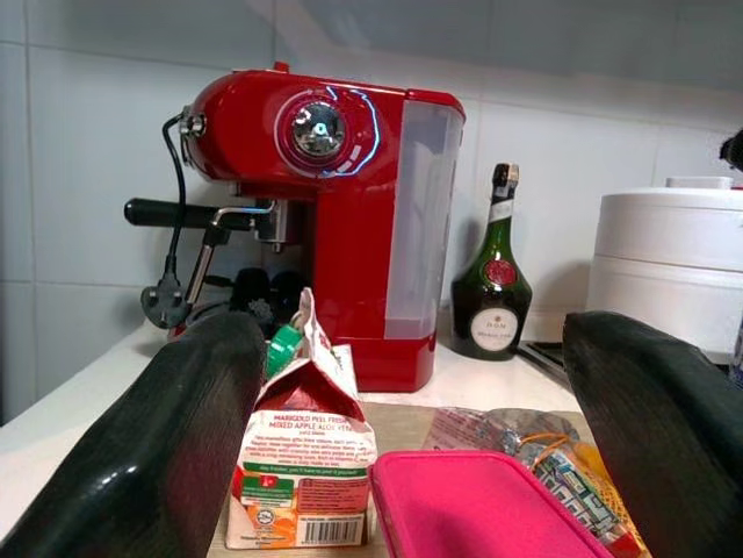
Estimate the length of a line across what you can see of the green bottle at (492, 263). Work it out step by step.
True size ≈ 22.6 cm
Edges: (492, 174), (492, 356)
Size in the image = 356 - 174 = 182 px
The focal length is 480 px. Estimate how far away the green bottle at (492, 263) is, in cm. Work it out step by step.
Depth = focal length × true size / size in the image = 480 × 22.6 / 182 = 59.6 cm
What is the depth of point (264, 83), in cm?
39.2
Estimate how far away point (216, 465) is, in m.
0.072
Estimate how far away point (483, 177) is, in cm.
67.6
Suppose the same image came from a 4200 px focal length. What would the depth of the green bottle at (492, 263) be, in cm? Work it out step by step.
Depth = focal length × true size / size in the image = 4200 × 22.6 / 182 = 521.5 cm
